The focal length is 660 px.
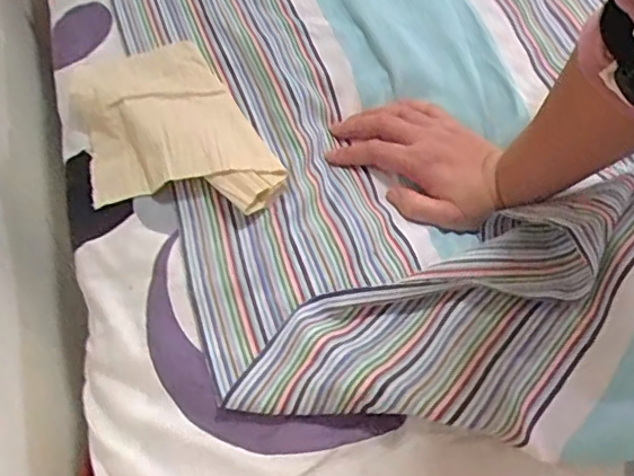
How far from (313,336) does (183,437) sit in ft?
0.316

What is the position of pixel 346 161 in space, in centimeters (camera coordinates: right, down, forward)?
(2.3, -5.7, 49.5)

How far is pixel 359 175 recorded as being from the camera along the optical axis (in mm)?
490

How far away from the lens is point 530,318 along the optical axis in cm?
41.0

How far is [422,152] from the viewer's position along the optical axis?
479 millimetres

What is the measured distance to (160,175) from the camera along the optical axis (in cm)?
46.9

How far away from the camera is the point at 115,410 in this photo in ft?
1.335

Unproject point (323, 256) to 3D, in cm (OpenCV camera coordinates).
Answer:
(0.4, 1.3, 46.2)

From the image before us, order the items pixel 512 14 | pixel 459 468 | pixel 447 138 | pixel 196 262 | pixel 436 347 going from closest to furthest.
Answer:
pixel 459 468
pixel 436 347
pixel 196 262
pixel 447 138
pixel 512 14

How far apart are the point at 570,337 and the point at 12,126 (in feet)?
1.663

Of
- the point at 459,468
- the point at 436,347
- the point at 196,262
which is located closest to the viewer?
the point at 459,468

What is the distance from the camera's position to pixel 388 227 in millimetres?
464

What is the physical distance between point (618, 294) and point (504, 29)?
25.4 centimetres

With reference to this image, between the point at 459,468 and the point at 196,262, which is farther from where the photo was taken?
the point at 196,262

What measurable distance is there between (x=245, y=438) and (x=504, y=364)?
6.24 inches

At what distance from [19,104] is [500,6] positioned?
434 mm

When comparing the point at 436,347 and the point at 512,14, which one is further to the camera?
the point at 512,14

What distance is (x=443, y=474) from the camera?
0.351m

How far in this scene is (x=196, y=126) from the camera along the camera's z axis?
0.498 meters

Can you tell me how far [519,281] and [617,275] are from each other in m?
0.058

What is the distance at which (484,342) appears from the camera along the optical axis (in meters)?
0.399

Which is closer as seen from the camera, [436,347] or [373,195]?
[436,347]

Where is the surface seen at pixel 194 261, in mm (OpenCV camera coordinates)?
(-83, 16, 446)
